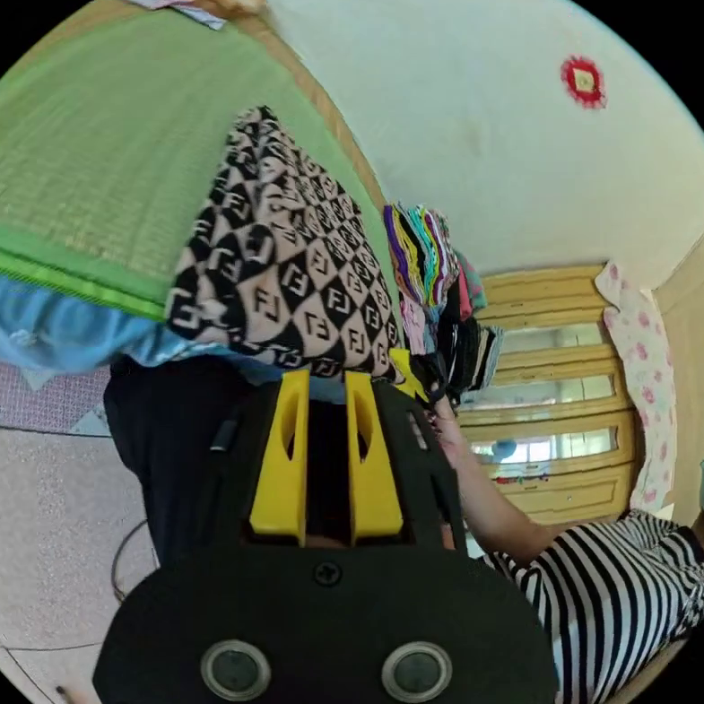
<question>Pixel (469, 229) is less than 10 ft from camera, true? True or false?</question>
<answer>true</answer>
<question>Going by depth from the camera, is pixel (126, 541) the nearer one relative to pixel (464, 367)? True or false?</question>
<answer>true</answer>
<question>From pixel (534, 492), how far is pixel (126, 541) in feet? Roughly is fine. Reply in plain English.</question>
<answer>Just about 9 ft.</answer>
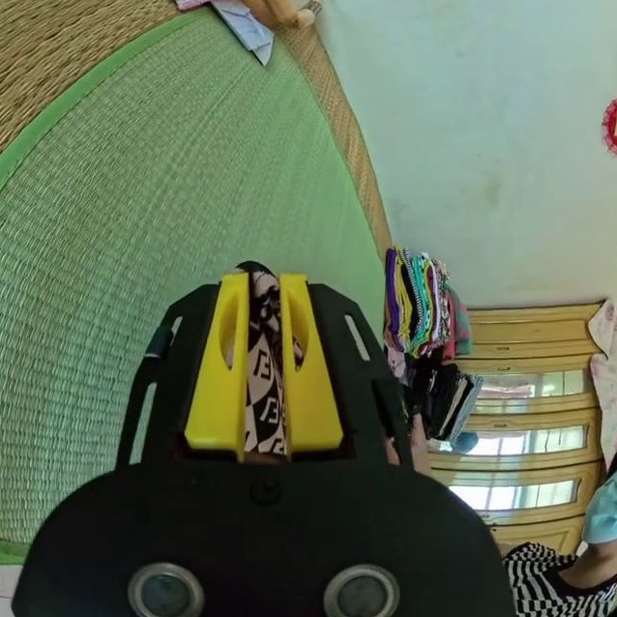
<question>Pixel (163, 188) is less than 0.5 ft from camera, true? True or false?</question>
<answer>false</answer>
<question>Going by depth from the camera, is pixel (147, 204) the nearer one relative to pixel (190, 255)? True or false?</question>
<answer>true</answer>
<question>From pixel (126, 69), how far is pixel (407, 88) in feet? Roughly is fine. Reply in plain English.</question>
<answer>Just about 3 ft.</answer>
